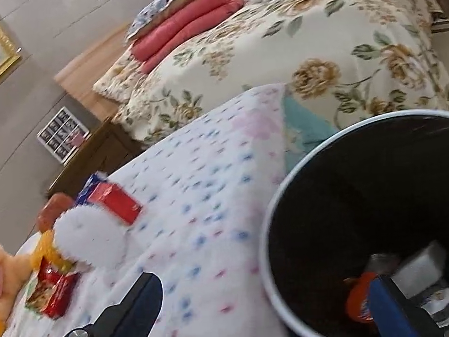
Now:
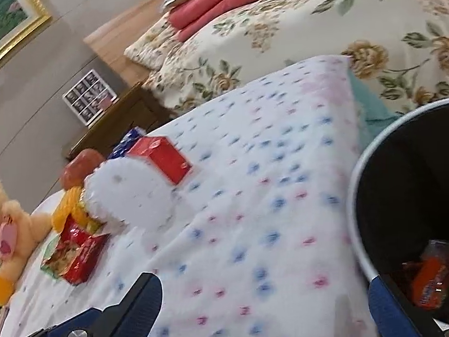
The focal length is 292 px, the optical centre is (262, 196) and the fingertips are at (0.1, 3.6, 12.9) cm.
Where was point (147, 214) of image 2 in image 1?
[105, 254]
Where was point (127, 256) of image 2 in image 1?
[93, 292]
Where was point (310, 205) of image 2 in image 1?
[224, 241]
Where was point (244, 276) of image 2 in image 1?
[174, 305]
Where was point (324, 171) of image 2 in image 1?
[238, 209]
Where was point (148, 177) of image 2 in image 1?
[104, 222]
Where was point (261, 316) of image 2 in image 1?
out of view
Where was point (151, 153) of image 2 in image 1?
[105, 199]
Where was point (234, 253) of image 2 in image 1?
[168, 286]
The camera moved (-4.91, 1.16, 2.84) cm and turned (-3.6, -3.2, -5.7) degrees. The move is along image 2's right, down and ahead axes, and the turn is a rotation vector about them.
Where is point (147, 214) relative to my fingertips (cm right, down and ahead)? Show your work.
Match in image 1: (105, 254)
Lens distortion: too large to triangulate
Depth by eye ≈ 25.5 cm
Right of the camera ≈ -10.7 cm
Down from the camera ≈ 1.6 cm
From the fingertips = (right, down, depth) - fingertips = (-10.7, 1.6, 25.5) - (0.1, 3.6, 12.9) = (-10.8, -2.0, 12.6) cm
Between the fingers? no
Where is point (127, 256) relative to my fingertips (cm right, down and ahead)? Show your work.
Match in image 1: (93, 292)
Lens distortion: too large to triangulate
Depth by eye ≈ 25.9 cm
Right of the camera ≈ -13.2 cm
Down from the camera ≈ 5.9 cm
From the fingertips = (right, down, depth) - fingertips = (-13.2, 5.9, 25.9) - (0.1, 3.6, 12.9) = (-13.3, 2.3, 13.0) cm
Between the fingers? no
